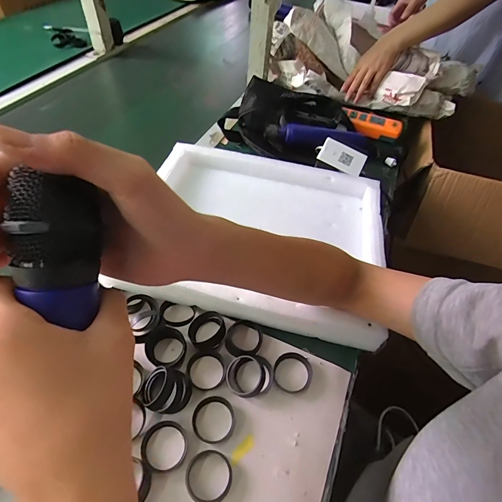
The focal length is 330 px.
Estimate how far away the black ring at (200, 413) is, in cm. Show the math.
Edges: (213, 396), (213, 444)
Actual size ≈ 5.1 cm
Size in pixels = 444 - 396 = 48 px
Depth = focal length × actual size / size in pixels = 330 × 5.1 / 48 = 35.1 cm
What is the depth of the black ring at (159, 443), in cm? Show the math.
Edges: (163, 421), (163, 473)
Actual size ≈ 5.2 cm
Size in pixels = 473 - 421 = 52 px
Depth = focal length × actual size / size in pixels = 330 × 5.2 / 52 = 33.0 cm
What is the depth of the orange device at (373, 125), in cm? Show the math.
Edges: (342, 109), (403, 126)
Actual size ≈ 13.8 cm
Size in pixels = √((403 - 342)² + (126 - 109)²) = 63 px
Depth = focal length × actual size / size in pixels = 330 × 13.8 / 63 = 72.3 cm
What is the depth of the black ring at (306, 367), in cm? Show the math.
Edges: (292, 351), (292, 394)
Actual size ≈ 4.9 cm
Size in pixels = 394 - 351 = 43 px
Depth = focal length × actual size / size in pixels = 330 × 4.9 / 43 = 37.6 cm
